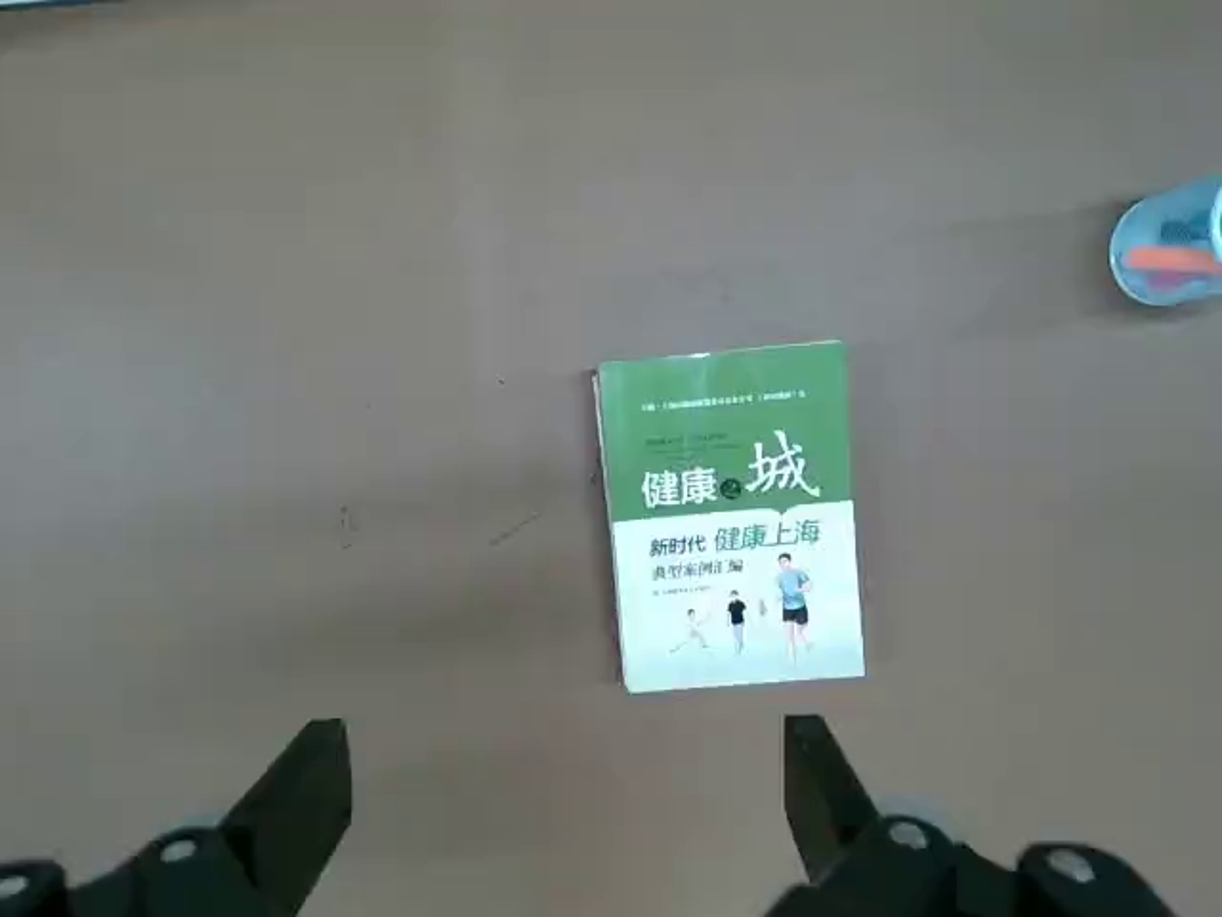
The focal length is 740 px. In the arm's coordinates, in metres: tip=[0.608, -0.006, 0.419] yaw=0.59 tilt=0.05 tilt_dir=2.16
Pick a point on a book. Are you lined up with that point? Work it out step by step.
Book: at (728, 476)
Where the gripper would land: (604, 497)
Error right in the image ≈ 0.088 m
Error up in the image ≈ 0.018 m
Image right, in the arm's axes = (cos(yaw), sin(yaw)) = (cos(0.59), sin(0.59)) = (0.831, 0.556)
Image up, in the arm's axes = (-sin(yaw), cos(yaw)) = (-0.556, 0.831)
Move = error right × image right + error up × image up = 0.088 × (0.831, 0.556) + 0.018 × (-0.556, 0.831) = (0.063, 0.064) m
New position = tip + move = (0.608, -0.006) + (0.063, 0.064) = (0.671, 0.058) m
Distance to move = √(0.063² + 0.064²) = 0.090 m
Lined up (within 0.02 m)? 0.090 ≥ 0.02, so no
